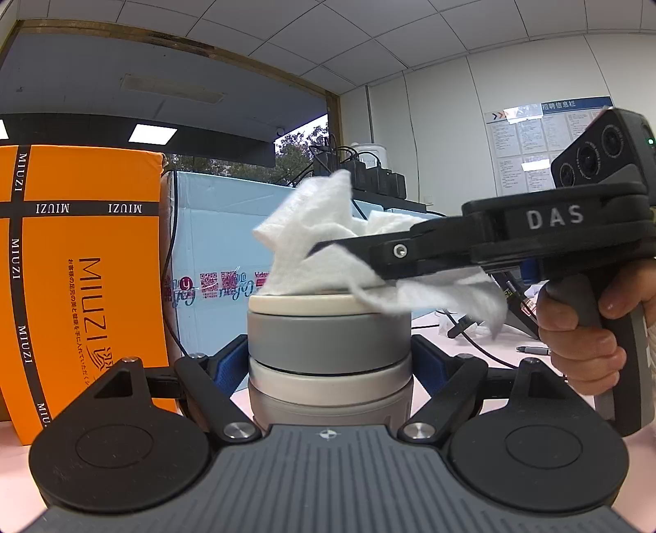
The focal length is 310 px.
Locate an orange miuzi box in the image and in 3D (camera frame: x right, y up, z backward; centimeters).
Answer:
(82, 263), at (-24.0, 0.5, -22.9)

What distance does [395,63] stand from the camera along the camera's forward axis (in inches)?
97.56

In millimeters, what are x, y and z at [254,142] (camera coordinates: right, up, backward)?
(-1056, 1776, -4014)

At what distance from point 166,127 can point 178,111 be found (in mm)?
361

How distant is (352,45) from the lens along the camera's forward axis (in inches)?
86.51

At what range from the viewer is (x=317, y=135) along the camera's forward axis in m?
3.541

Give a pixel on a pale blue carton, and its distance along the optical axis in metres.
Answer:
(222, 246), 0.385 metres

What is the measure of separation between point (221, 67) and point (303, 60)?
2.593 feet

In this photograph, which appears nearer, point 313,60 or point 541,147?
point 541,147

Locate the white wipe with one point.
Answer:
[312, 238]

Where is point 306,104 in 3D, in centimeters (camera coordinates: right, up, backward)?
(-27.2, 193.7, -327.4)

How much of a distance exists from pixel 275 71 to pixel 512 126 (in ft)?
7.426

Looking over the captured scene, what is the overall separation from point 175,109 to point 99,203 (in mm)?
3676

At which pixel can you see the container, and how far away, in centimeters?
(328, 349), 10.0 centimeters

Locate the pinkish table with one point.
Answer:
(493, 347)

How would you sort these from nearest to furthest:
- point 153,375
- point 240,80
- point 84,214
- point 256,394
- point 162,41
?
point 153,375 → point 256,394 → point 84,214 → point 162,41 → point 240,80

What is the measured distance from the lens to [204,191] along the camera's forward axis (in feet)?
1.202

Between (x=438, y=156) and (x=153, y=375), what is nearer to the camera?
(x=153, y=375)

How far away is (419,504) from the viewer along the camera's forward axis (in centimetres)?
4.0

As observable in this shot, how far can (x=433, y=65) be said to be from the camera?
7.934 ft

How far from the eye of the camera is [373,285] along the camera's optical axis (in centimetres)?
10.3

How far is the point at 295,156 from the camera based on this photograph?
3.801 meters
